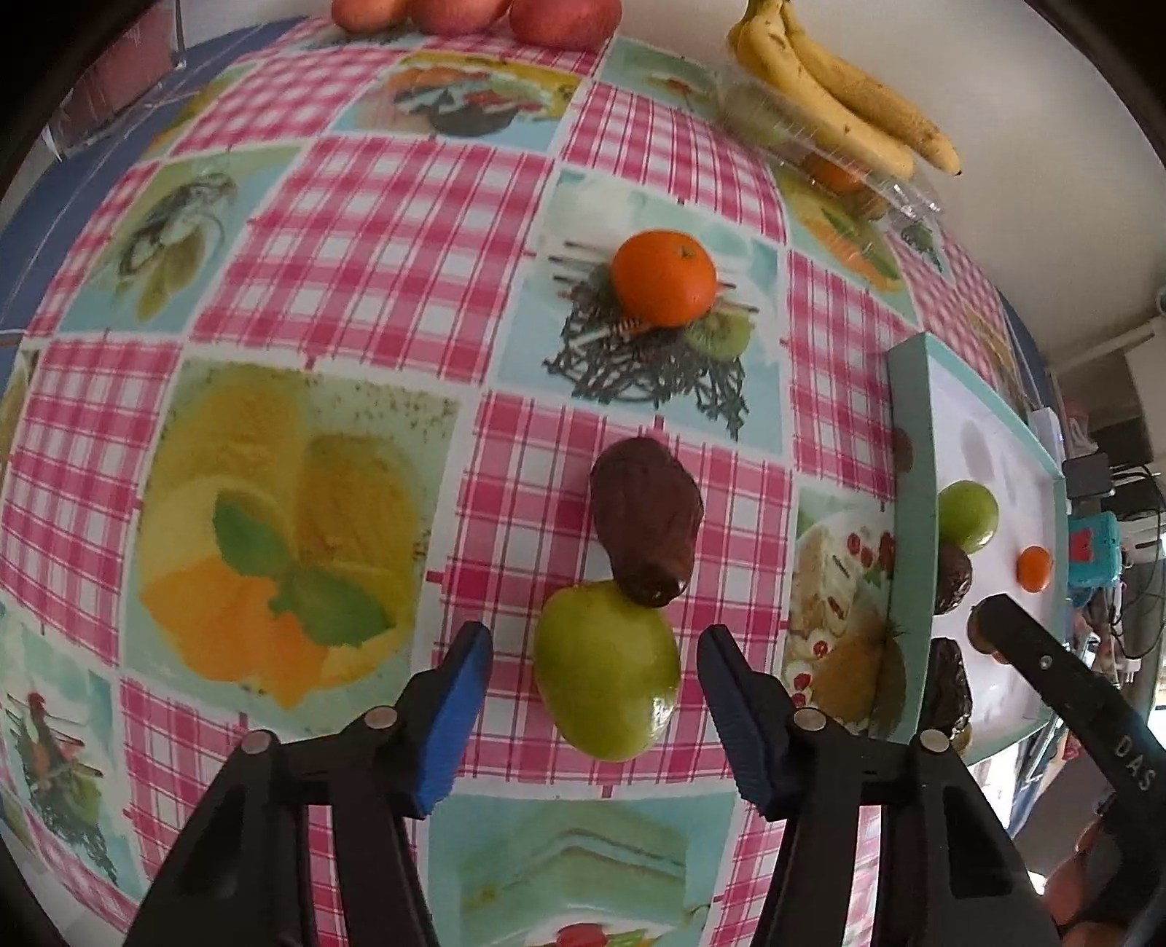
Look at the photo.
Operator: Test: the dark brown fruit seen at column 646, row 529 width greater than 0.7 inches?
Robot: yes
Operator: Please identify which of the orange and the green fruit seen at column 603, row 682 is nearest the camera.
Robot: the green fruit
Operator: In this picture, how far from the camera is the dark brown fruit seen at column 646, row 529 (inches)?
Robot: roughly 4.1 inches
